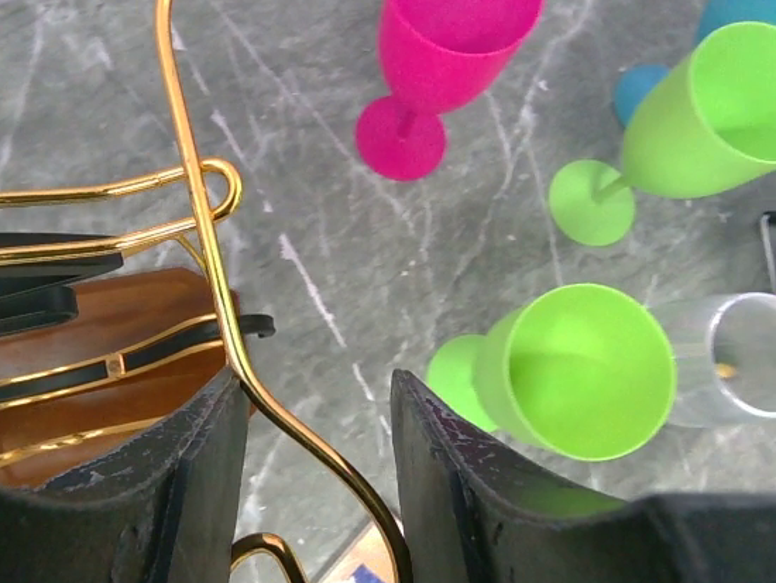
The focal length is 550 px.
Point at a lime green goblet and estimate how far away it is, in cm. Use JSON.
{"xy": [704, 131], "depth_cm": 28.7}
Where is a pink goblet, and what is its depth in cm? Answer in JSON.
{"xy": [453, 24], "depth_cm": 34.7}
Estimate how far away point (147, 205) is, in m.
0.419
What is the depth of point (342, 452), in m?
0.401
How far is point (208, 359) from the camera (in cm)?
39.1
